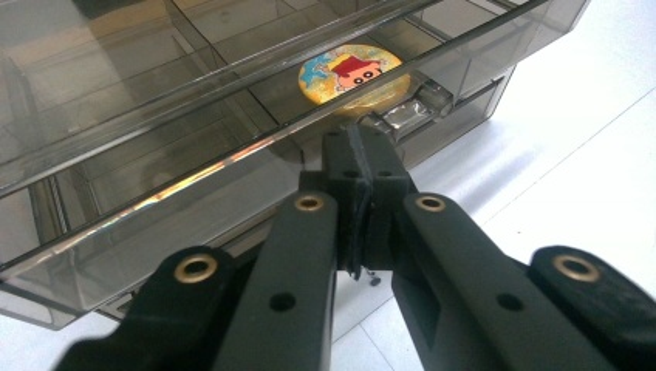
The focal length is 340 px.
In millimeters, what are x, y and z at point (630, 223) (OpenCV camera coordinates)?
(160, 20, 176)

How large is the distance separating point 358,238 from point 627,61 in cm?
29.1

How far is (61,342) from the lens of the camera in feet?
0.49

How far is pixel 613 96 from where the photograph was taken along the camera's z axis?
0.23 metres

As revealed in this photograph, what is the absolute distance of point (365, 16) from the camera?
113mm

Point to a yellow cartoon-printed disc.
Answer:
[355,74]

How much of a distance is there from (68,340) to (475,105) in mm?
239

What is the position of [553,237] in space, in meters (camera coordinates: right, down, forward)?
(0.117, 0.027, 0.173)

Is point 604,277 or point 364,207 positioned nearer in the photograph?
point 604,277

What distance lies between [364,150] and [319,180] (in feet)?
0.05

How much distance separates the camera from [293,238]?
69mm

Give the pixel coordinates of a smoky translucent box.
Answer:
(155, 116)

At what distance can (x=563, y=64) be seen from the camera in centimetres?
25.2

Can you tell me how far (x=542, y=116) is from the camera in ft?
0.73

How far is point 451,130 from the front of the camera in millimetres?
198

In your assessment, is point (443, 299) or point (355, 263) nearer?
point (443, 299)

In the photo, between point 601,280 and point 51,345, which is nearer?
point 601,280

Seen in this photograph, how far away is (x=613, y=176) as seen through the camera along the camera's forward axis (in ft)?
0.63

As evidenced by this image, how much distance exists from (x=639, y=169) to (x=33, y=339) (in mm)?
330
